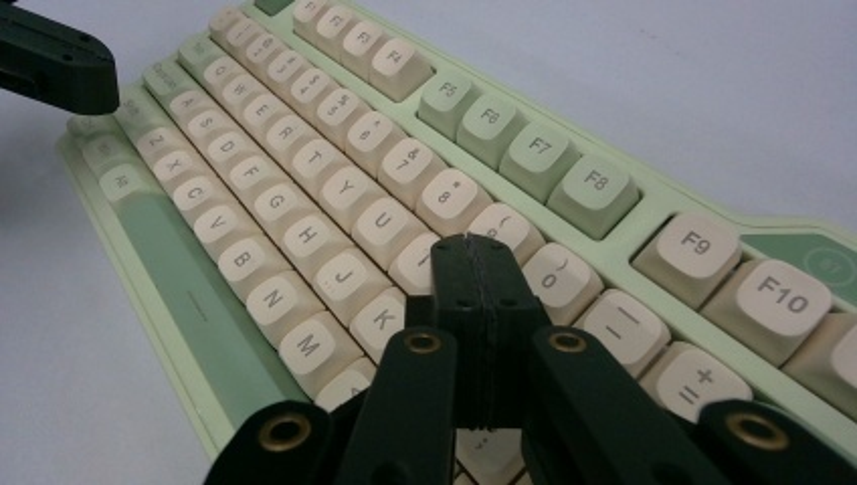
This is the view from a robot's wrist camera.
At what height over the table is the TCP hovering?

3.5 centimeters.

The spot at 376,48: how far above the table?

3.7 centimeters.

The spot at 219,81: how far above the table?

3.0 centimeters.

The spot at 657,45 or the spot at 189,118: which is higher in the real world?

The spot at 189,118.

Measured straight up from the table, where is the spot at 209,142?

2.9 centimeters.

